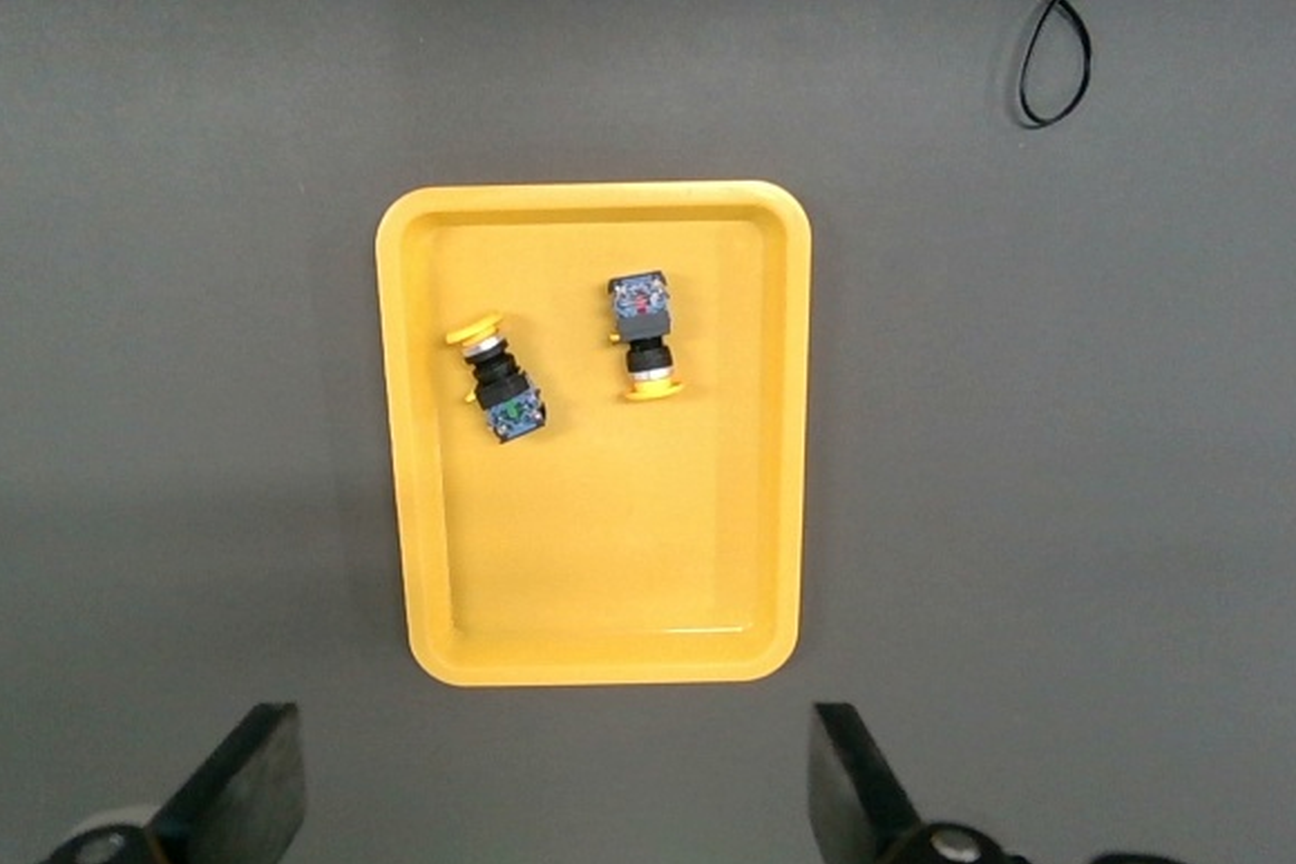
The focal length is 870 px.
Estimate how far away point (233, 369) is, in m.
0.58
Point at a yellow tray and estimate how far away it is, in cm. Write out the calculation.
Position in the image: (606, 548)
Edge pixels: (592, 187), (603, 682)
Span in the image = sqrt((603 - 592)^2 + (682 - 187)^2) = 495 px
True span ≈ 33.3 cm
Depth = focal length * true span / span in the image = 870 * 33.3 / 495 = 58.5 cm
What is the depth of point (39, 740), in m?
0.65
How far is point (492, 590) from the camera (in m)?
0.61
